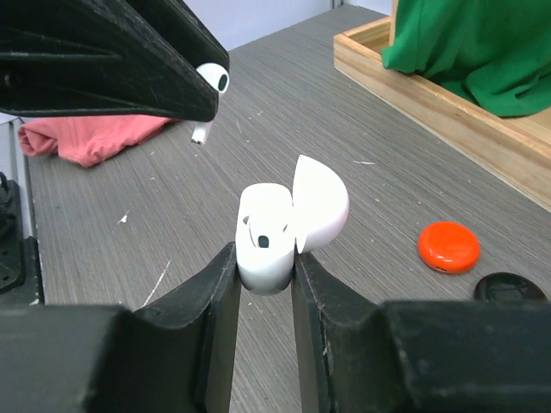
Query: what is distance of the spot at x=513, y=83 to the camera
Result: 41.3 centimeters
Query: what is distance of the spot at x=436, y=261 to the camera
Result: 28.5 centimeters
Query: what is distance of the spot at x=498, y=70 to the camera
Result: 42.1 centimeters
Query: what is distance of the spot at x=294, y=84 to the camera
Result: 54.4 centimeters
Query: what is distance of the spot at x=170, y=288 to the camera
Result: 32.5 centimeters
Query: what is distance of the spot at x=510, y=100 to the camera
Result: 40.1 centimeters
